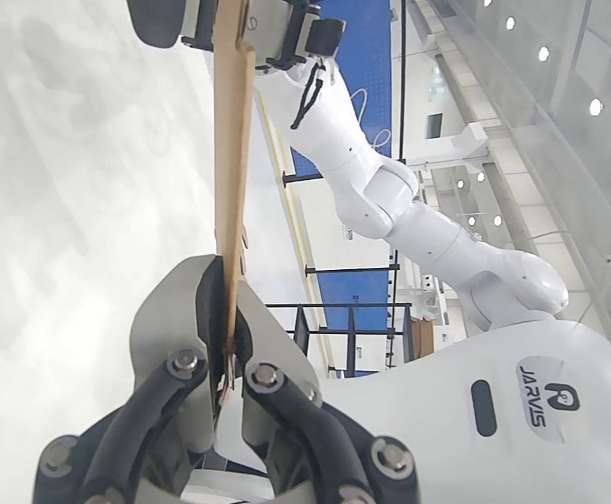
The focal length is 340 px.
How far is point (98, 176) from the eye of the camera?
32.6 cm

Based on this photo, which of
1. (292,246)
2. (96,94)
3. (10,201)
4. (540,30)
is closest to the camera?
(10,201)

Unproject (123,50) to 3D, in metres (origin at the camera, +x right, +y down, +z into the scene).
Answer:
(-0.214, -0.244, 0.382)

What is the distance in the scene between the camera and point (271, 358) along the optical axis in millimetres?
93

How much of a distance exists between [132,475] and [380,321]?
3852 millimetres

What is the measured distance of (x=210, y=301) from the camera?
108 millimetres

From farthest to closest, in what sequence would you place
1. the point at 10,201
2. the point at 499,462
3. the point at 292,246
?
1. the point at 292,246
2. the point at 499,462
3. the point at 10,201

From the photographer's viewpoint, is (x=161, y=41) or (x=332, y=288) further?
(x=332, y=288)

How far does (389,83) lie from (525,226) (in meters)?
3.274

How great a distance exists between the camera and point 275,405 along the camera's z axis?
7.8 centimetres

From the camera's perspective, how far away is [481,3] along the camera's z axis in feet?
18.813

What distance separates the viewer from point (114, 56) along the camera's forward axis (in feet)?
1.193

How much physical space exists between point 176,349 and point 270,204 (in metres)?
3.120

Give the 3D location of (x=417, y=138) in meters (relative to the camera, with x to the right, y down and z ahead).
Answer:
(1.784, -1.840, 6.138)

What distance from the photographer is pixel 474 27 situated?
237.42 inches

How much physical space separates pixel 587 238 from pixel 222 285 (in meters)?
5.476

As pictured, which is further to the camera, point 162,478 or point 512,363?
point 512,363

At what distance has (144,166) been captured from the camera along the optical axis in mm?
415

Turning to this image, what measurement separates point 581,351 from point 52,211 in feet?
1.969

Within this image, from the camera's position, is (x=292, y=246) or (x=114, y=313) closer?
(x=114, y=313)

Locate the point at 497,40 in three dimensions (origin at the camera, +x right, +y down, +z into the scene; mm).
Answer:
(2774, -3077, 5651)

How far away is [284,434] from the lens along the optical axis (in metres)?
0.076

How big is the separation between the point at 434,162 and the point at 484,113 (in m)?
0.928
